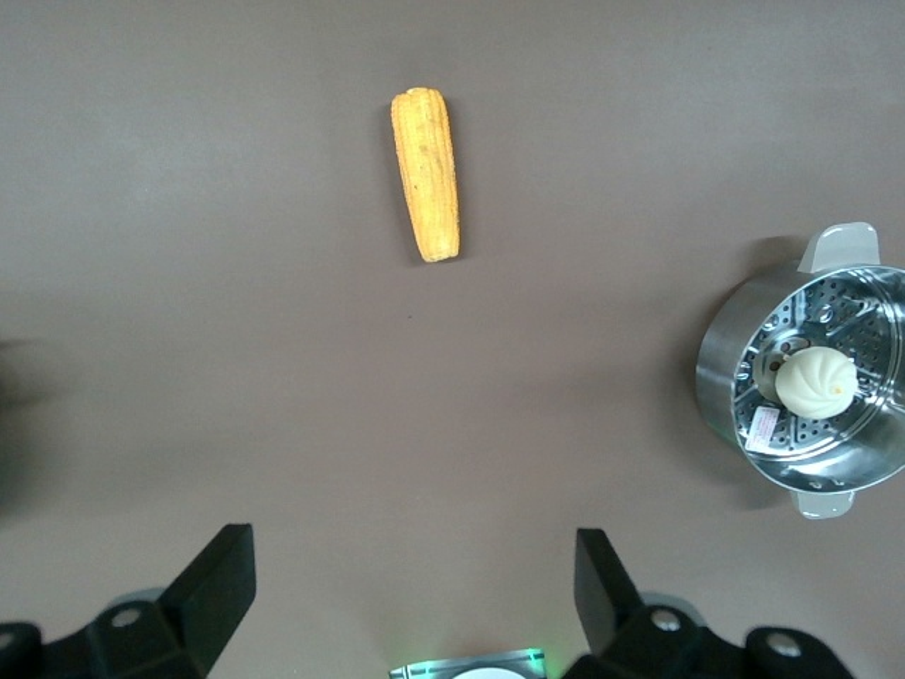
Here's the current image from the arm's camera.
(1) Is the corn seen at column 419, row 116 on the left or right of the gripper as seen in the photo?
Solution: Left.
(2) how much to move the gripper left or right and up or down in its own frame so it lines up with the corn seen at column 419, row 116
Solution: 0.019 m to the left; 0.220 m up.
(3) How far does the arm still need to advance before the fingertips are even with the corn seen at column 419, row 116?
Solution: Approximately 0.348 m.
